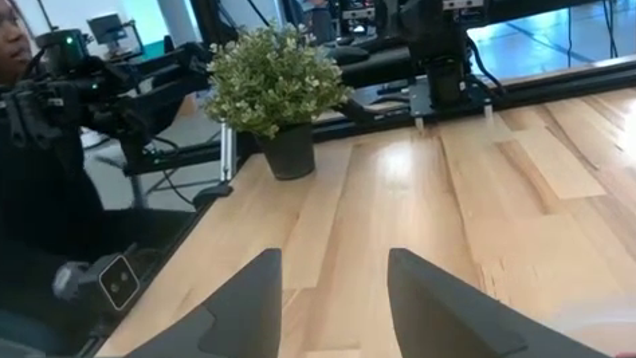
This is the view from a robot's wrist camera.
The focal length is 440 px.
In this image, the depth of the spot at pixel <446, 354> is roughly 75 millimeters.
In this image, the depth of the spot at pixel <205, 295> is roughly 424 millimeters.
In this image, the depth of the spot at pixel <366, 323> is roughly 337 millimeters.
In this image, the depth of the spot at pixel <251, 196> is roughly 629 millimeters.
